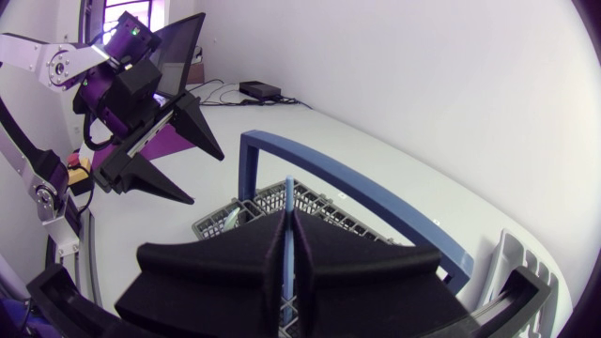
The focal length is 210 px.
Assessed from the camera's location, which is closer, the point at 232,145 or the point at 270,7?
the point at 232,145

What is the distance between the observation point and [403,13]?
0.517m

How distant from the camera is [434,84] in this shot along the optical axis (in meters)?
0.533

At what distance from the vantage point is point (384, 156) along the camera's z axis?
2.082 feet

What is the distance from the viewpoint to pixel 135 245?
0.269m

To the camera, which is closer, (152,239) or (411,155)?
(152,239)

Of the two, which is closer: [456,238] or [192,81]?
[456,238]

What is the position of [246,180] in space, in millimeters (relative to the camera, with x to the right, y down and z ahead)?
(-47, 23, 219)

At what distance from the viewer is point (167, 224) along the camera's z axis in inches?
12.79

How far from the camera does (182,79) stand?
2.357 feet

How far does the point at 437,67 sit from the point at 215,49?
1.741 metres

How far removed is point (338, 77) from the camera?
2.680 ft

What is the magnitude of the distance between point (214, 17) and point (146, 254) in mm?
2073

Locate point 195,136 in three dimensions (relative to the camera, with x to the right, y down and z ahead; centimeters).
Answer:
(-11.6, -2.6, 24.0)

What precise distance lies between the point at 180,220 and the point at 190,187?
0.319 feet

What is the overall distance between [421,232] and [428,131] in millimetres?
641

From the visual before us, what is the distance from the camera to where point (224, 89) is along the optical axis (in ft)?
3.887
